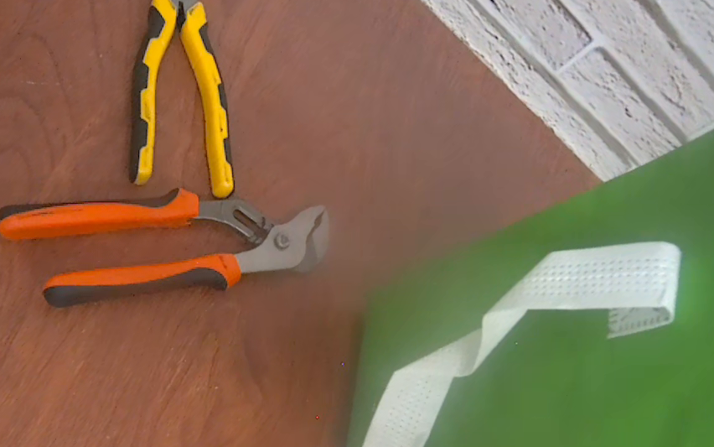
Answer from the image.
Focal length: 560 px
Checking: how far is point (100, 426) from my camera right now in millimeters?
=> 273 mm.
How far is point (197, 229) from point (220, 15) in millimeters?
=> I'd say 161 mm.
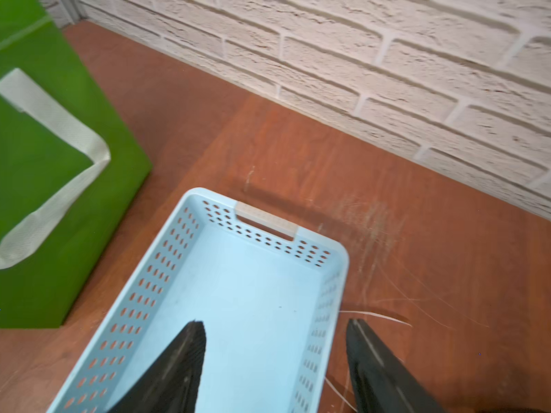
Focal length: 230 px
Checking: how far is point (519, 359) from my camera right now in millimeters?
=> 304 mm.
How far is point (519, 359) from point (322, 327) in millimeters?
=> I'd say 281 mm.
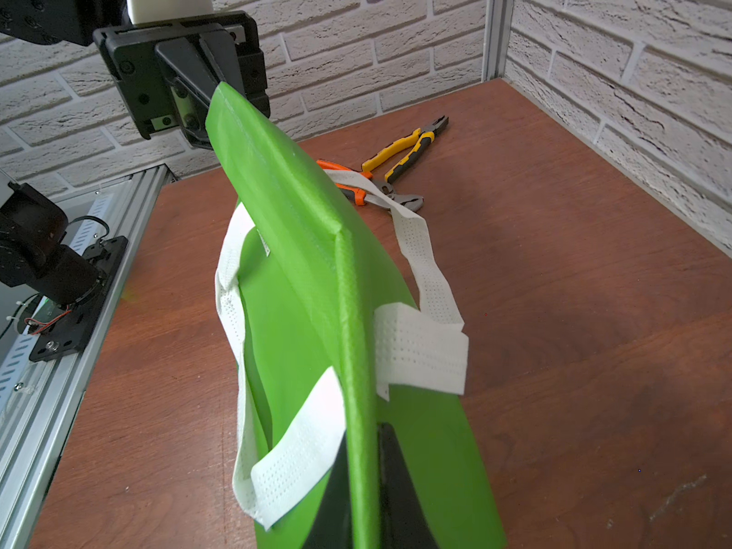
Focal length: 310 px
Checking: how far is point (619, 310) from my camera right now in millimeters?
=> 286 mm.
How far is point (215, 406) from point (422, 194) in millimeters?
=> I'd say 349 mm.
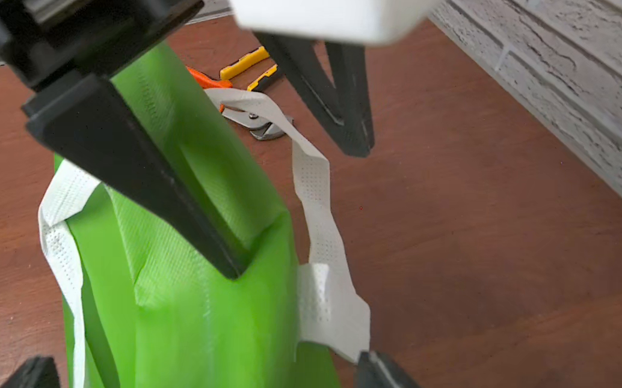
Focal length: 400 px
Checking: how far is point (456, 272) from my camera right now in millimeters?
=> 382 mm.
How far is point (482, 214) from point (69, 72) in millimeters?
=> I'd say 391 mm.
